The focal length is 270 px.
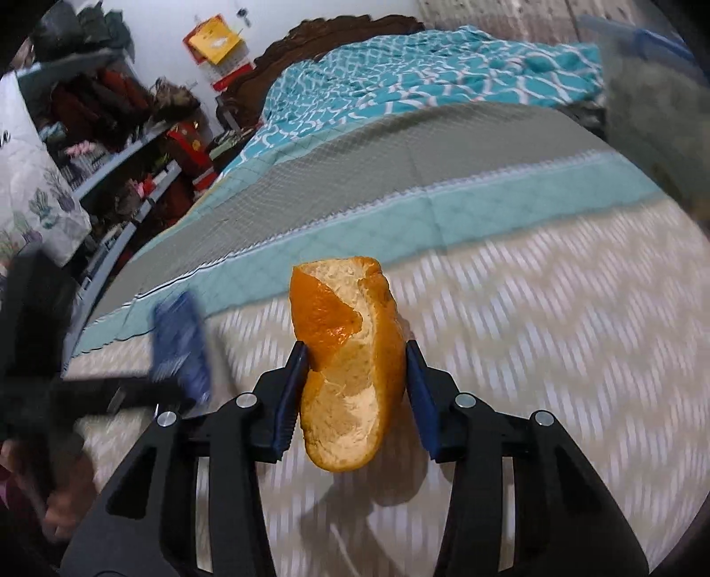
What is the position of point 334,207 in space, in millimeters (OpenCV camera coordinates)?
(-22, -81, 275)

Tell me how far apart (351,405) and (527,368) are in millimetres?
89

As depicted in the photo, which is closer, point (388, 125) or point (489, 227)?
point (489, 227)

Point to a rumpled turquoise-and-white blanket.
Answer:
(426, 76)

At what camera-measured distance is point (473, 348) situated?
0.420ft

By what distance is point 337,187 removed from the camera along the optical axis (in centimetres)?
30.3

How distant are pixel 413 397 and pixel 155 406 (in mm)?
115

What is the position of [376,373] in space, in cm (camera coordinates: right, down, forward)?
(0.7, 2.9, 8.8)

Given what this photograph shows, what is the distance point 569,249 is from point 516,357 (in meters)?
0.088

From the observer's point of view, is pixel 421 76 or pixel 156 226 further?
pixel 156 226

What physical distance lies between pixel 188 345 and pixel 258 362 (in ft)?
0.163

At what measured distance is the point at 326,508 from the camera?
0.099 m

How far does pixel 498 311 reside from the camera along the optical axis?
0.135 metres

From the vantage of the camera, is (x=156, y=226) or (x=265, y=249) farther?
(x=156, y=226)

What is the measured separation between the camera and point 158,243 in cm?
54.8

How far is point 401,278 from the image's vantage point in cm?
17.6

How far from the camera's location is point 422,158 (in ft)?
0.927

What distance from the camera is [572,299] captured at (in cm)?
11.9
